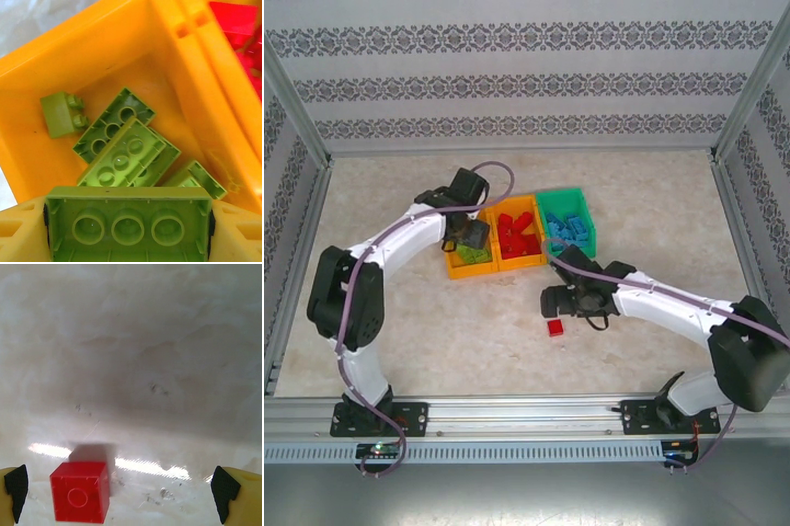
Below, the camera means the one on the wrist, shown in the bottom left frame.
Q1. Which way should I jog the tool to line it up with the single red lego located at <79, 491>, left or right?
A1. left

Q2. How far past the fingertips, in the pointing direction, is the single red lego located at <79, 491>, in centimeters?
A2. 2.5

